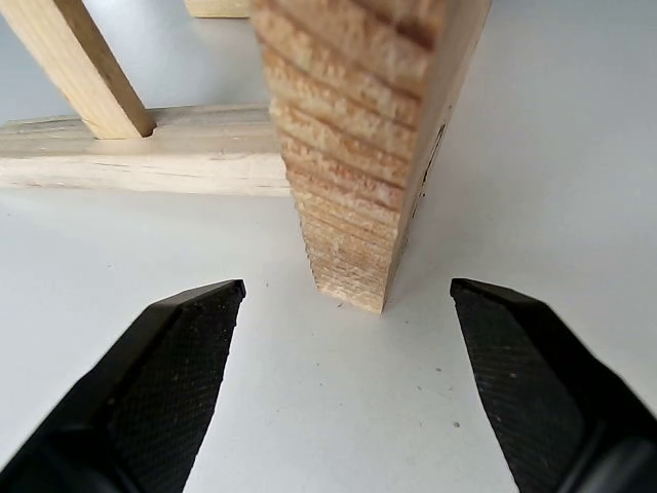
| nearest pick (the spot at pixel x=469, y=327, the spot at pixel x=134, y=274) | the spot at pixel x=469, y=327 |
| camera-nearest of the spot at pixel x=194, y=432 and the spot at pixel x=127, y=160 | the spot at pixel x=194, y=432 |
| the spot at pixel x=206, y=330 to the spot at pixel x=134, y=274 dist | 87mm |
| farther one between the spot at pixel x=213, y=384 and the spot at pixel x=191, y=256 | the spot at pixel x=191, y=256 |
| the spot at pixel x=206, y=330 distance from viewpoint | 77mm |
| direct distance the spot at pixel x=194, y=432–the spot at pixel x=127, y=160 | 133mm |
| 3D dist the spot at pixel x=191, y=256 to the spot at pixel x=469, y=327 | 118mm |
